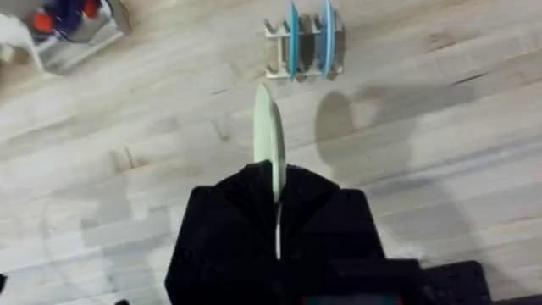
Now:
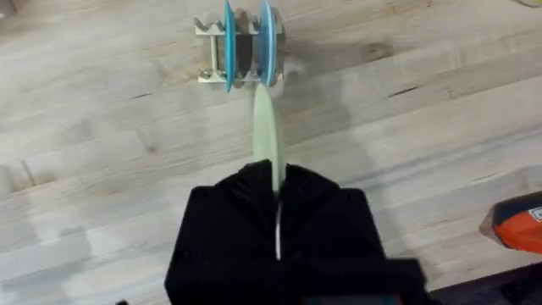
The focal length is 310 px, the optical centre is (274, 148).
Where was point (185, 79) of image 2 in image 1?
[255, 76]
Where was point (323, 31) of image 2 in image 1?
[382, 26]
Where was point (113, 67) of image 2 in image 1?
[197, 69]
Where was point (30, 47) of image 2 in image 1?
[138, 56]
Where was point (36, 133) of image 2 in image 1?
[137, 124]
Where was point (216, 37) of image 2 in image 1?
[283, 38]
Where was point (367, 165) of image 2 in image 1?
[430, 155]
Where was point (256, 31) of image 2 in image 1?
[318, 31]
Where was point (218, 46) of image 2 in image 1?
[285, 46]
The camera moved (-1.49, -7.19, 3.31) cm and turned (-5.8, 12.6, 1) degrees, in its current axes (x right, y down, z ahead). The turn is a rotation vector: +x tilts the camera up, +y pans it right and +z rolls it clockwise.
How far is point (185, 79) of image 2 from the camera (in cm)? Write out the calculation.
In image 1: (255, 76)
Lens distortion: small
With the camera's turn undone = (255, 76) rotated by (5.8, -12.6, -1) degrees = (181, 39)
Parallax in y = 39 - 79 = -40 px
Pixels from centre = 39 - 148 = -109 px
Depth = (focal length * move down - pixels from centre * move ahead) / parallax = (310 * (-7.19) - (-109) * 3.31) / (-40) = (-2228.9 - (-360.79)) / (-40) = -1868.11 / (-40) = 46.7 cm
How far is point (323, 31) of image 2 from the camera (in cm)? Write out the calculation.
In image 1: (382, 26)
Lens distortion: small
With the camera's turn undone = (382, 26) rotated by (5.8, -12.6, -1) degrees = (311, -6)
Parallax in y = -6 - 31 = -37 px
Pixels from centre = -6 - 148 = -154 px
Depth = (focal length * move down - pixels from centre * move ahead) / parallax = (310 * (-7.19) - (-154) * 3.31) / (-37) = (-2228.9 - (-509.74)) / (-37) = -1719.16 / (-37) = 46.5 cm
